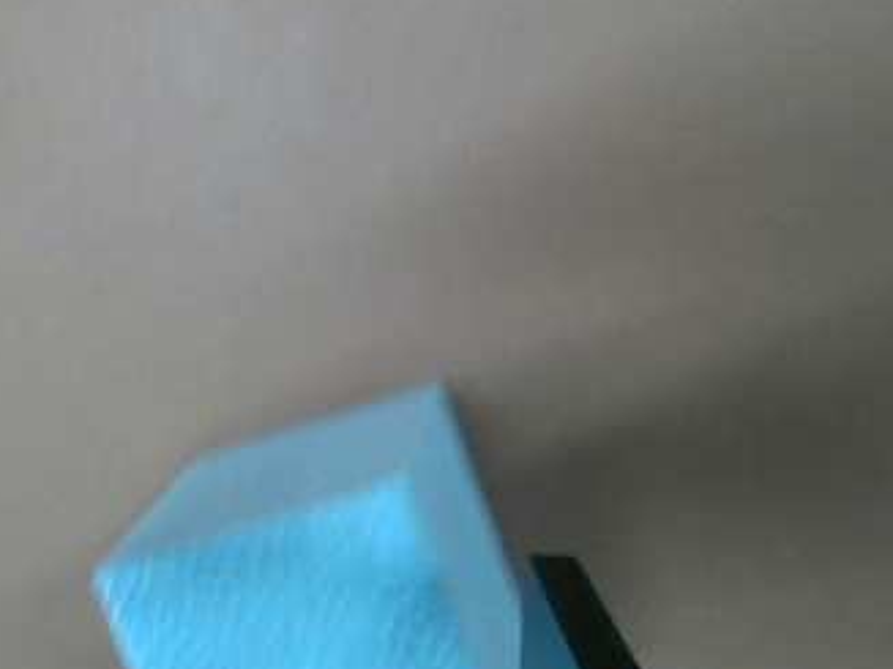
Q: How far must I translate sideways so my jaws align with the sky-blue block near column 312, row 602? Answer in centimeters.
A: 1.4 centimeters to the right.
